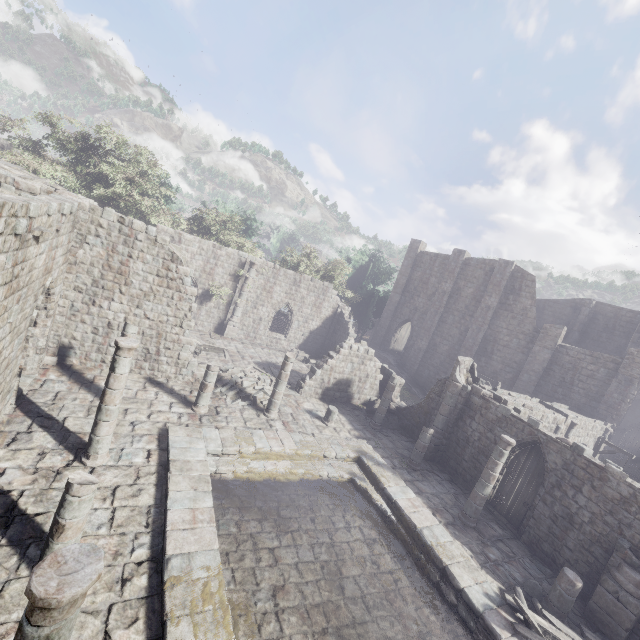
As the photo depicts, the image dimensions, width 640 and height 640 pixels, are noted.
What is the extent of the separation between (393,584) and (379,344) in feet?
85.8

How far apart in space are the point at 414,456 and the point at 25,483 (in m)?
14.9

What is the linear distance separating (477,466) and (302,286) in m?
18.6

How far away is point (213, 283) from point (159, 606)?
20.9 metres

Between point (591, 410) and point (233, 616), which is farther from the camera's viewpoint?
point (591, 410)

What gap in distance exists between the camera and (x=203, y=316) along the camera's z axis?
2550cm

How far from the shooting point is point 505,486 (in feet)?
49.1

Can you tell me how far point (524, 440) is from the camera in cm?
1458

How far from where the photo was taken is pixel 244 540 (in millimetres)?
9180

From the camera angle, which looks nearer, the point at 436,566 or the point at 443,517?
the point at 436,566

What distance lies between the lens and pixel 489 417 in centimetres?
1609

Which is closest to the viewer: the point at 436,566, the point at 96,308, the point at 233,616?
the point at 233,616

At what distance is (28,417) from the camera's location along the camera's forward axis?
10.5 m

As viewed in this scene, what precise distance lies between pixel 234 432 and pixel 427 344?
22.7 meters

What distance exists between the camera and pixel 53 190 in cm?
1271

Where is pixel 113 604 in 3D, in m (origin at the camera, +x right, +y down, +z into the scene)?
(-4.15, 5.71, 6.43)

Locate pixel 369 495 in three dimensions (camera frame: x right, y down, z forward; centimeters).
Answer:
(205, 725, 1323)

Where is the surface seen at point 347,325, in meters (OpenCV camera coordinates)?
(2.47, 0.49, 28.70)

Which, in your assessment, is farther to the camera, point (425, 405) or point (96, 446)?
point (425, 405)

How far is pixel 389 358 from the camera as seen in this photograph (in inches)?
1249

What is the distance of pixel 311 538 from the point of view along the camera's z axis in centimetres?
1011

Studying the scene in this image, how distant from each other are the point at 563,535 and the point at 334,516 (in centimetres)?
922

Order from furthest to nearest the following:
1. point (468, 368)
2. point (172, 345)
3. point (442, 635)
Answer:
point (468, 368) > point (172, 345) > point (442, 635)
